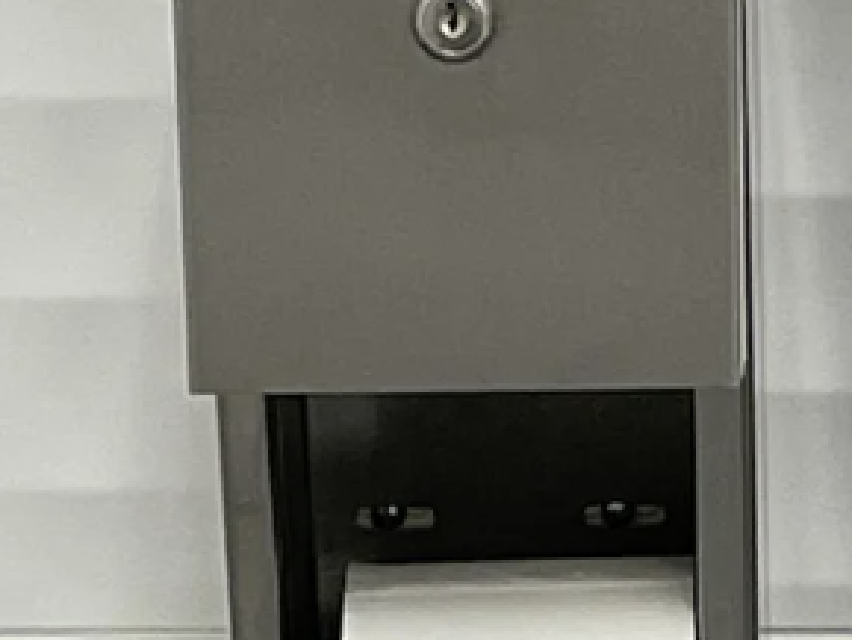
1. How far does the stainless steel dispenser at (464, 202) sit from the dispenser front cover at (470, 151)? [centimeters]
Roughly 1.4 centimeters.
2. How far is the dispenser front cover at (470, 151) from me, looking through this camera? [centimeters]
That's 148.0 centimeters.
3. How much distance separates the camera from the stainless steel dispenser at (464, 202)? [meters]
Roughly 1.483 meters from the viewpoint.
